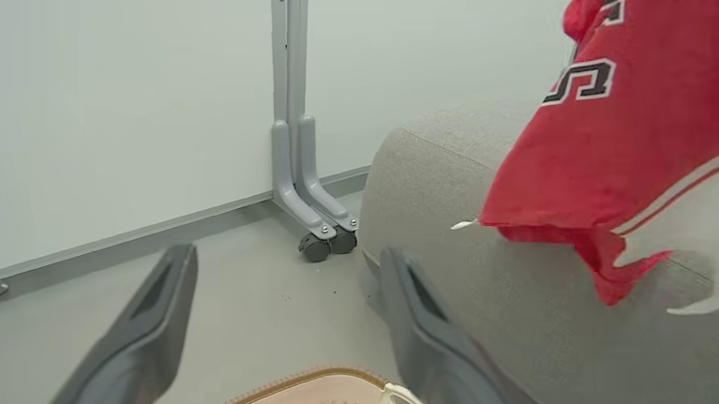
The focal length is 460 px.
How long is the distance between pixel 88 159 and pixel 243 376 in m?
0.45

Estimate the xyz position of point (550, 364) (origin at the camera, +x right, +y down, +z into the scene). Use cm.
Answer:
(20.4, 17.6, 52.3)

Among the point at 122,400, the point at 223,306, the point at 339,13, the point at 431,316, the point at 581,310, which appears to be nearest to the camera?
the point at 122,400

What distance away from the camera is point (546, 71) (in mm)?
1477

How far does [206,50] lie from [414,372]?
814 mm

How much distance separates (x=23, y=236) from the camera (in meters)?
0.70

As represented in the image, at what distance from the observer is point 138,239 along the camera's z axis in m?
0.88

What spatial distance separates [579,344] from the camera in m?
0.49

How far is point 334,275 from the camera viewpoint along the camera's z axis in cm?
89.3

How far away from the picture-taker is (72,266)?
0.83m

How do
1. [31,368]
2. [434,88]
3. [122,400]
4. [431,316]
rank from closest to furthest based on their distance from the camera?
[122,400]
[431,316]
[31,368]
[434,88]

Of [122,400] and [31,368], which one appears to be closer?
[122,400]

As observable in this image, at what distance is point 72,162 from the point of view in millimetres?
706

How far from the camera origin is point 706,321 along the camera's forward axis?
1.383 feet

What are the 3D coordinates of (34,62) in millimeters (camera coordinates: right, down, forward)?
(-480, -213, 617)

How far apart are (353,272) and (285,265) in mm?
136

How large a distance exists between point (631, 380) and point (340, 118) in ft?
2.46

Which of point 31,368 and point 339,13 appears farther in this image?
point 339,13

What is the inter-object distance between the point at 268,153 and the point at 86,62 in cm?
39.7

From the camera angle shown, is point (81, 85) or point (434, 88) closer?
point (81, 85)

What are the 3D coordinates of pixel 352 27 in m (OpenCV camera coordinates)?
(-0.016, -0.356, 0.972)

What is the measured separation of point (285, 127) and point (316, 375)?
0.58 m

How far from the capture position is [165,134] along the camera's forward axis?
798 mm
